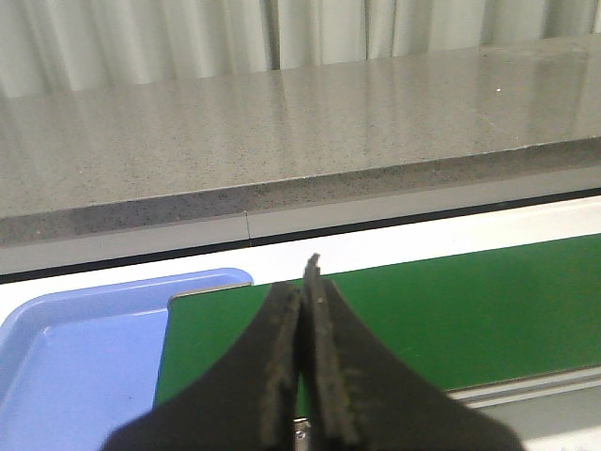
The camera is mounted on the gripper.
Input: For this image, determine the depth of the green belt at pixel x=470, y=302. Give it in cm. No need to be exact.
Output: 39 cm
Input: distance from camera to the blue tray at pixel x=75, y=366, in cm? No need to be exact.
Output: 46 cm
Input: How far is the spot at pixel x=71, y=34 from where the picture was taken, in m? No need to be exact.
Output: 1.03 m
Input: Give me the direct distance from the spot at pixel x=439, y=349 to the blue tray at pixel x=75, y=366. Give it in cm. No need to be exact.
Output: 35 cm
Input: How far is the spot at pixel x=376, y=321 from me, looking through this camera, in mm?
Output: 385 mm
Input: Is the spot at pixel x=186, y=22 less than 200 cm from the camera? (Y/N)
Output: Y
